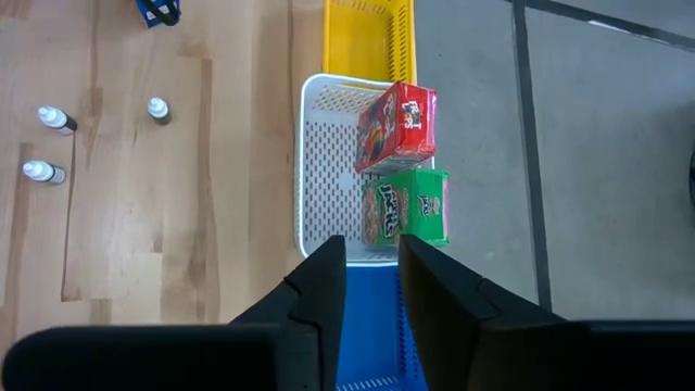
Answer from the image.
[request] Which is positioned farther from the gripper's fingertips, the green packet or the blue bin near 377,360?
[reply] the blue bin
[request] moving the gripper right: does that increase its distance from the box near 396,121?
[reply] nope
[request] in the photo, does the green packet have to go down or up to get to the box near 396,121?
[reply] up
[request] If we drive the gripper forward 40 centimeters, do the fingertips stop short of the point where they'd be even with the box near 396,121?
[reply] nope
